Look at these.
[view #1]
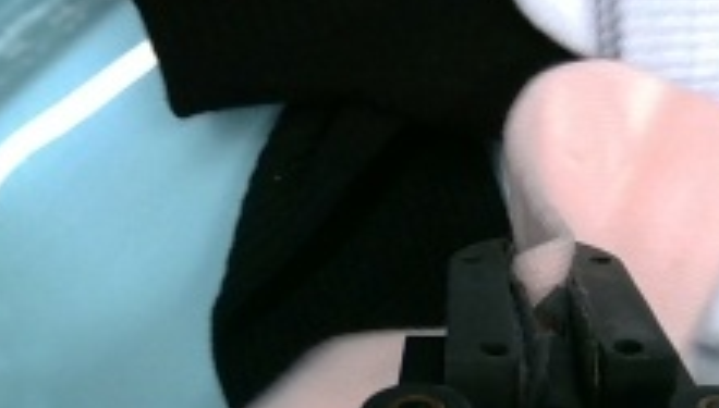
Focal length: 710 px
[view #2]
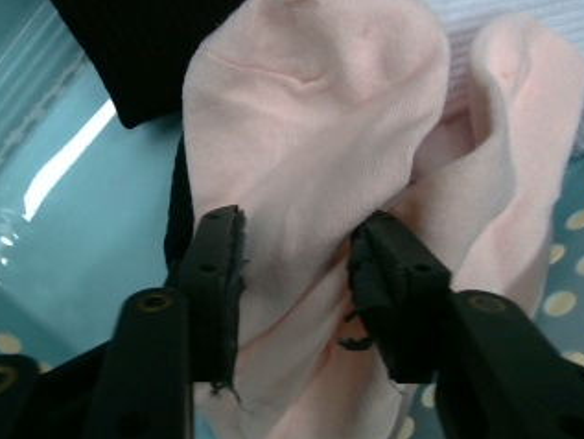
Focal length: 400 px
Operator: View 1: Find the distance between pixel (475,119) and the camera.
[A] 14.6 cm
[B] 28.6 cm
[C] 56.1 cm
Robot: [A] 14.6 cm
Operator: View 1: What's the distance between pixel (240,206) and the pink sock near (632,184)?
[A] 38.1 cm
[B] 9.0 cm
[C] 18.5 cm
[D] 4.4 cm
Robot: [B] 9.0 cm
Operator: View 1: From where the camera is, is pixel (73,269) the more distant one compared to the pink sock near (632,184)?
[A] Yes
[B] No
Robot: [A] Yes
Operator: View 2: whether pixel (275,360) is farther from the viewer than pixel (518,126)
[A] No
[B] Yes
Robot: [A] No
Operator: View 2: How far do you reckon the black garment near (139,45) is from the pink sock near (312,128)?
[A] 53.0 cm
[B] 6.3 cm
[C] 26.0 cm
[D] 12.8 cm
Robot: [B] 6.3 cm
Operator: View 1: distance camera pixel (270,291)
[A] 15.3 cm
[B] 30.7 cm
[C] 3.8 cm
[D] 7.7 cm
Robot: [A] 15.3 cm
